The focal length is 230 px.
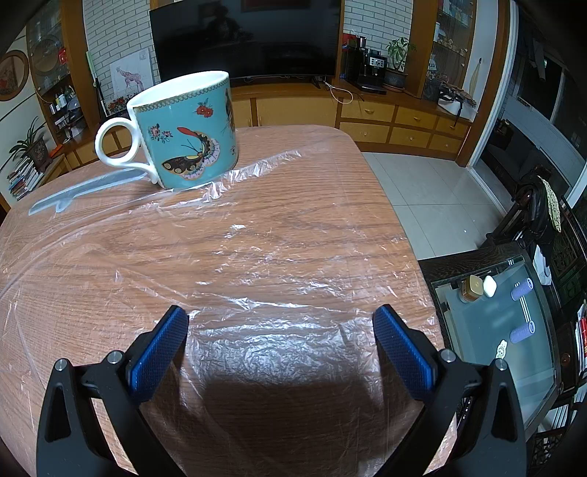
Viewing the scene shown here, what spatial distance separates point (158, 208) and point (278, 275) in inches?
4.46

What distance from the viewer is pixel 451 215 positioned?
1.254 m

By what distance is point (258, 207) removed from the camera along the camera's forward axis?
0.159m

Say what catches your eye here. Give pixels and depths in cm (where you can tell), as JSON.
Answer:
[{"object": "dark glass-topped side table", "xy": [492, 315]}, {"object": "pale blue strip", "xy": [84, 187]}, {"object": "teal butterfly mug", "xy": [183, 132], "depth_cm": 13.1}]

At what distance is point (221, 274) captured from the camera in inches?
5.04

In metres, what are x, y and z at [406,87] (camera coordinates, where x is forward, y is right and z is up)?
(1.469, 1.138, 1.492)

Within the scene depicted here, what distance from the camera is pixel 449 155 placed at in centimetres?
166.1

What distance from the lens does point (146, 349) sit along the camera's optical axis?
6.8cm

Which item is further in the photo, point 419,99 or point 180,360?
point 419,99

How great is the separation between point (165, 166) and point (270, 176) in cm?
8.6

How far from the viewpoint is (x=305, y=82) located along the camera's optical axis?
4.446ft

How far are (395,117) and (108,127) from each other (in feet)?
6.059

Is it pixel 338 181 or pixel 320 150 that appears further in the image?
pixel 320 150

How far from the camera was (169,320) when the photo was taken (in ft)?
0.296

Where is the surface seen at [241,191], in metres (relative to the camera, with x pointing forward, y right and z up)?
(0.169, -0.032, 0.043)

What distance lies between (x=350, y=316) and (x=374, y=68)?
5.864ft

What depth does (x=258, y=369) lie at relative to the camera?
9.8 centimetres

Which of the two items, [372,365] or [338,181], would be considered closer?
[372,365]
